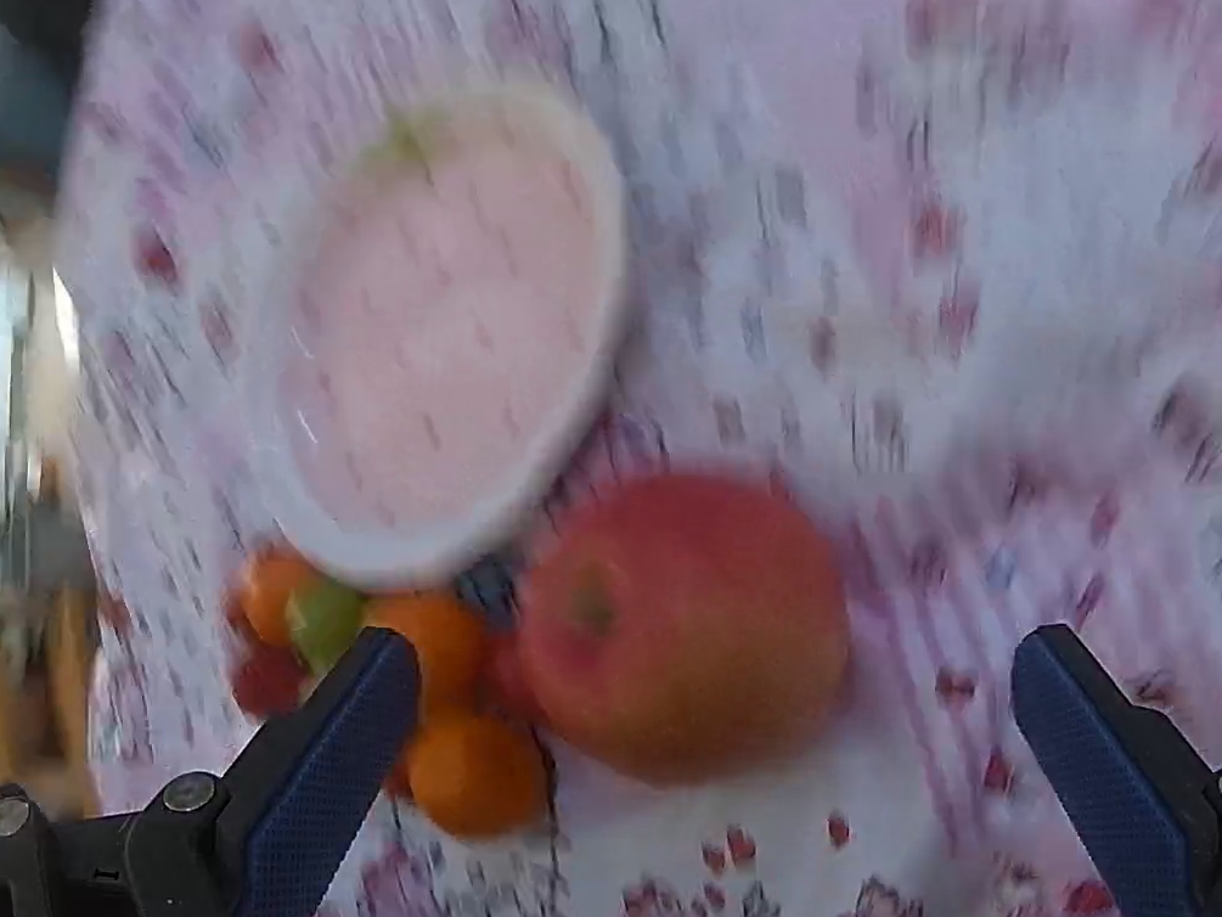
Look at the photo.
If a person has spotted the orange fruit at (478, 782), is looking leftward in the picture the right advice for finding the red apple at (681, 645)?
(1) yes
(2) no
2
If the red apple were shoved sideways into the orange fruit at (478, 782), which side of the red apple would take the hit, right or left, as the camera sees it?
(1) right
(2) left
2
